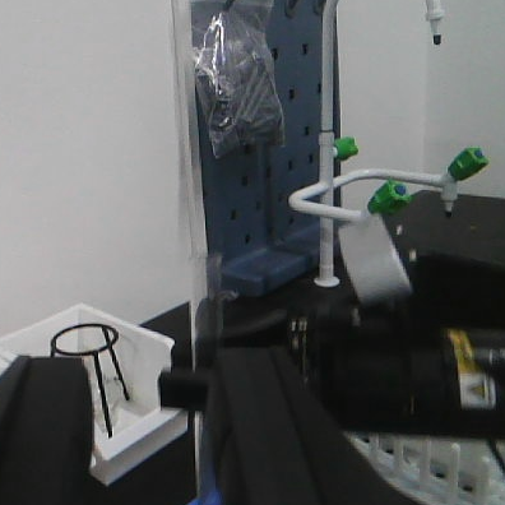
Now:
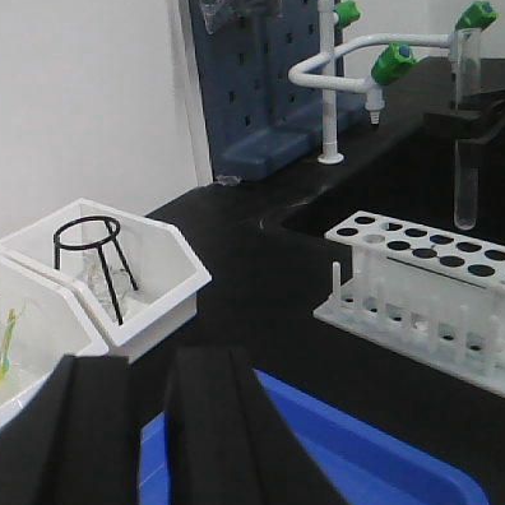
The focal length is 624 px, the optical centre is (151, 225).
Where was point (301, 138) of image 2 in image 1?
[299, 259]
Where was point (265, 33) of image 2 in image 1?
[268, 159]
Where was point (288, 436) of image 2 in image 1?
on the gripper
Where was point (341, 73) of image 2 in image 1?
[338, 202]
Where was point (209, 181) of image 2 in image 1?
[207, 294]
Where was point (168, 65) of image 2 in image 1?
[175, 182]
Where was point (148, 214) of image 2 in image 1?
[145, 323]
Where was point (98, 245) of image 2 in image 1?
[95, 353]
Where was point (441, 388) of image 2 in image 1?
out of view
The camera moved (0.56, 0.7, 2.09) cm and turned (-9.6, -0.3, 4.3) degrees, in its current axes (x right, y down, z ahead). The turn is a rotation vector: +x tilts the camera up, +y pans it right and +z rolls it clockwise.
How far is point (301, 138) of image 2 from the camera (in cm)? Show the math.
Same point in image 1: (299, 259)
Lens distortion: small
With the camera's turn undone = (299, 259) rotated by (9.6, 0.3, -4.3) degrees = (302, 143)
Disparity in y = 143 − 138 = 5 px, too small to triangulate
Depth ≈ 111.4 cm
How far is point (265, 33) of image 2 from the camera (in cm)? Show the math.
Same point in image 1: (268, 159)
Lens distortion: small
With the camera's turn undone = (268, 159) rotated by (9.6, 0.3, -4.3) degrees = (266, 41)
Disparity in y = 41 − 33 = 8 px, too small to triangulate
Depth ≈ 111.3 cm
